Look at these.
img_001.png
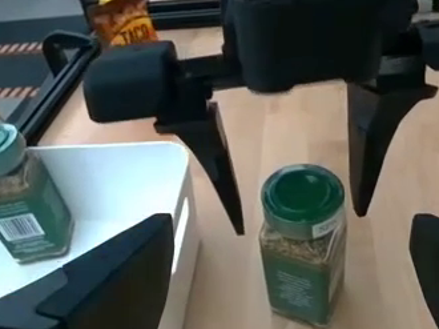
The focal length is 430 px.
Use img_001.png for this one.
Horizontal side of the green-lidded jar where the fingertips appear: left
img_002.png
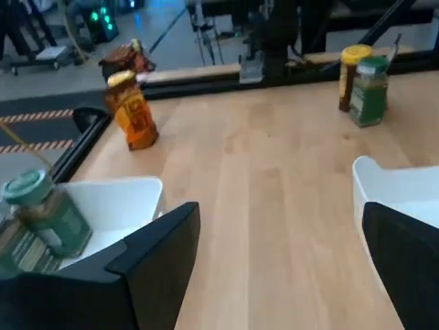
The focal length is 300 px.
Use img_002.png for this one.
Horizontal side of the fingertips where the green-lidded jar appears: left
